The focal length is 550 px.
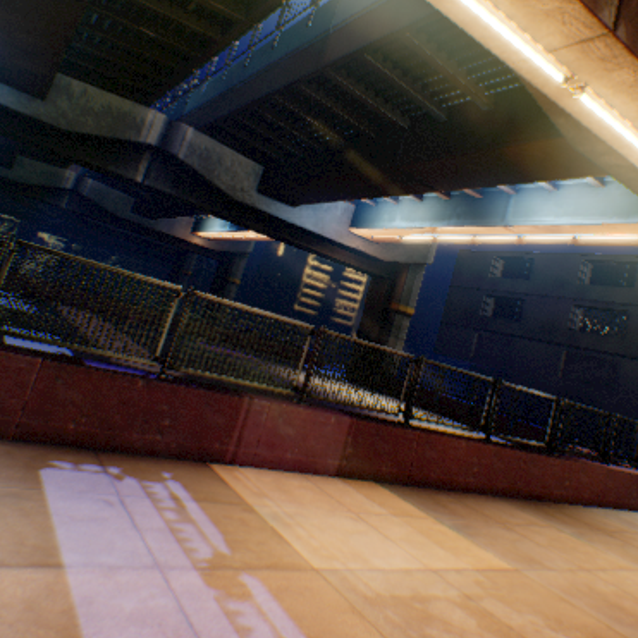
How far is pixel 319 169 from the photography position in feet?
68.2

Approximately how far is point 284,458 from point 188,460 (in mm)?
1482

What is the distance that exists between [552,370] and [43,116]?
3030cm

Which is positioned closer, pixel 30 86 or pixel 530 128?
pixel 530 128

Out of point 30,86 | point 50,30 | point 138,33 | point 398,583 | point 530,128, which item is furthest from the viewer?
point 30,86

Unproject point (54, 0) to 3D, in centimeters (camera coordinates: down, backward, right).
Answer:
(-736, -1232, -605)

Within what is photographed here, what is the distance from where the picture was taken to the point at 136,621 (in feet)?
13.2

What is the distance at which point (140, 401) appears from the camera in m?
7.58

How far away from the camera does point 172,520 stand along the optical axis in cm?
582

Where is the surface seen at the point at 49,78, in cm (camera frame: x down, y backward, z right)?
(-808, -1817, -887)

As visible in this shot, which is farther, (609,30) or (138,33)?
(138,33)

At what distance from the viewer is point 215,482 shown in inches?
289

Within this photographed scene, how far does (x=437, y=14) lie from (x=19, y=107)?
16788mm

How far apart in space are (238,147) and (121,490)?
20.9 m

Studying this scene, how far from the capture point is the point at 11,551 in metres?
4.50

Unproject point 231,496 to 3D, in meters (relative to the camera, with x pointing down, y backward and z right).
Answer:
(2.00, -6.98, -0.98)

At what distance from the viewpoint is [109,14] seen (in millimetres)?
15026

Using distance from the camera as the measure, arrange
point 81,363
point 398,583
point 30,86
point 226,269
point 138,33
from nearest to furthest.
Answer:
point 398,583 < point 81,363 < point 138,33 < point 30,86 < point 226,269

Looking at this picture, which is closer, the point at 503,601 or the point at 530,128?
the point at 503,601

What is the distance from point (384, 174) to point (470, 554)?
42.5 feet

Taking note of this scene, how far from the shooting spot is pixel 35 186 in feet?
148

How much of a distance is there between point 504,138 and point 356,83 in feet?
16.3

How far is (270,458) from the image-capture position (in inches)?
341
